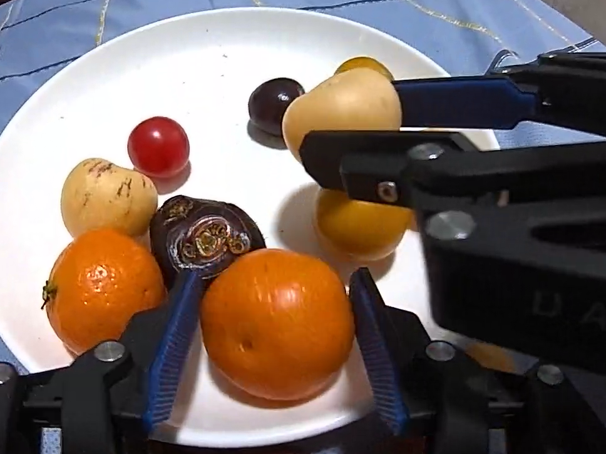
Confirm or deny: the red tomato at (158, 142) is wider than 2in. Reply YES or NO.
NO

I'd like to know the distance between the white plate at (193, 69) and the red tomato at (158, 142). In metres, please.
Estimated: 0.095m.

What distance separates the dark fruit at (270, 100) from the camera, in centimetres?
It's roughly 19.1cm from the lens.

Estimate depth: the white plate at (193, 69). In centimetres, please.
24.7cm, roughly.

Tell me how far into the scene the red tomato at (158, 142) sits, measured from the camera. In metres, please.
The camera is 0.172m from the red tomato at (158, 142).

